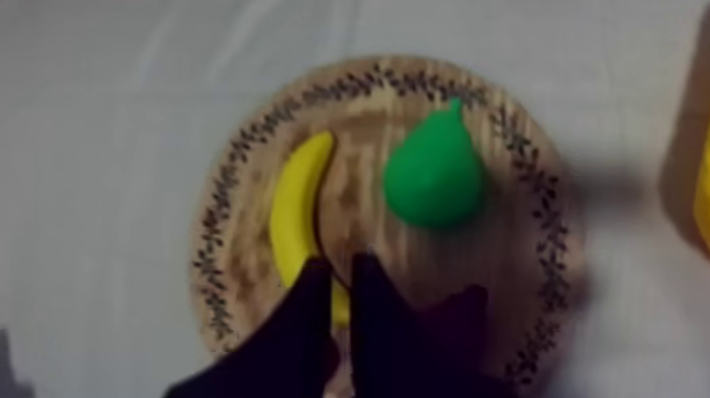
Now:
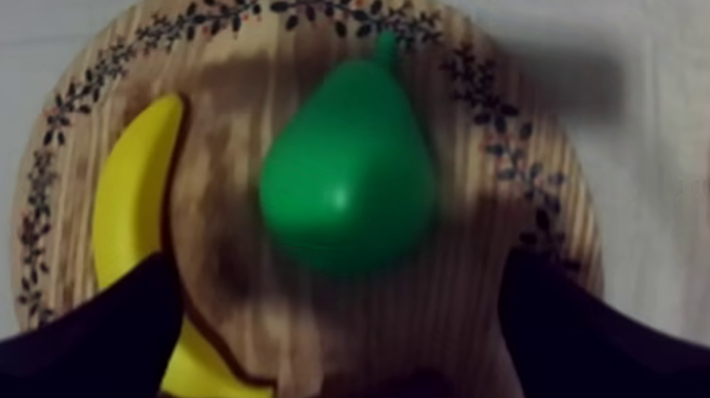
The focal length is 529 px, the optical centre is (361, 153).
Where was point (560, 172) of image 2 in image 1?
[555, 176]
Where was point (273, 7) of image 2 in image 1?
[390, 83]
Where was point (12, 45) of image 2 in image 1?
[203, 96]
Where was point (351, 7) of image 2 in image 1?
[437, 84]
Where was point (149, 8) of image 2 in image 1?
[311, 80]
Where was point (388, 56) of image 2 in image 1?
[457, 112]
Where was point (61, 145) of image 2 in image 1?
[243, 162]
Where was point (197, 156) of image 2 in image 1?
[339, 170]
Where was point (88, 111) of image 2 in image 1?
[265, 141]
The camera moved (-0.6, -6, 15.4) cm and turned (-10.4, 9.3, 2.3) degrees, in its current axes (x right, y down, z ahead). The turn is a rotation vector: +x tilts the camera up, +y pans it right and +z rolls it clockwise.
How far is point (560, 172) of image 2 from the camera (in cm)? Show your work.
Match in image 1: (555, 176)
Lens distortion: too large to triangulate
Estimated depth ≈ 20.1 cm
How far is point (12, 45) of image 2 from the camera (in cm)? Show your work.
Match in image 1: (203, 96)
Lens distortion: too large to triangulate
Estimated depth ≈ 27.5 cm
